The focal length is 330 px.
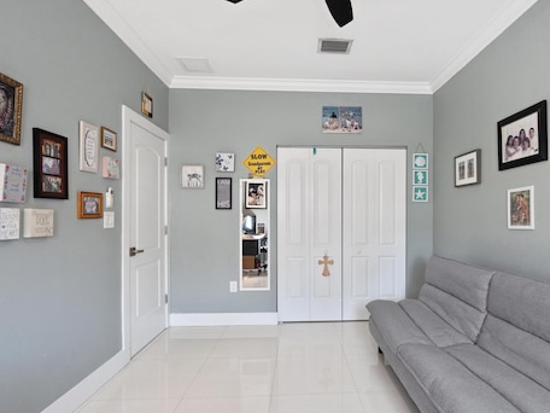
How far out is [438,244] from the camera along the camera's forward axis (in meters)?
3.52

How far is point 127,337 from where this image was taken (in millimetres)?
2861

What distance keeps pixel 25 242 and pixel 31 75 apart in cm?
91

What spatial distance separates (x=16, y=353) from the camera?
180 centimetres

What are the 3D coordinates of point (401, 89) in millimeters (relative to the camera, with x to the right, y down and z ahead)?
(1490, -1353, 3741)

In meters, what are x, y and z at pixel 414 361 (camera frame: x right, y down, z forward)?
(0.79, 0.87, 1.71)

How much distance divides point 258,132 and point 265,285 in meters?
1.77

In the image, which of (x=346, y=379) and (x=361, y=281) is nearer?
(x=346, y=379)

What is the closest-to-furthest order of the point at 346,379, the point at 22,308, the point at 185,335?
1. the point at 22,308
2. the point at 346,379
3. the point at 185,335

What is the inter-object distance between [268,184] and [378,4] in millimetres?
2037

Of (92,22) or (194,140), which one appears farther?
(194,140)

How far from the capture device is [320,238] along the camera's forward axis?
12.4 feet

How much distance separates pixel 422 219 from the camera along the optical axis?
146 inches

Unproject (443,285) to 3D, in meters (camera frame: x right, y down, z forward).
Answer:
(1.39, 0.65, 2.51)

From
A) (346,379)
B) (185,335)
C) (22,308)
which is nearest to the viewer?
(22,308)

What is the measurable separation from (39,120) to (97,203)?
2.19 feet

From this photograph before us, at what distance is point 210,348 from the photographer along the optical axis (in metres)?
3.13

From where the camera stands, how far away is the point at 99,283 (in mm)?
2533

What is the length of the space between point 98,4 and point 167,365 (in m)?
2.78

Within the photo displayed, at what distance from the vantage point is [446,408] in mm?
1288

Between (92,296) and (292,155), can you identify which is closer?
(92,296)

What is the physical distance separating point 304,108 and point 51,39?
7.73 ft

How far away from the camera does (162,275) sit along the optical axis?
3.67 m
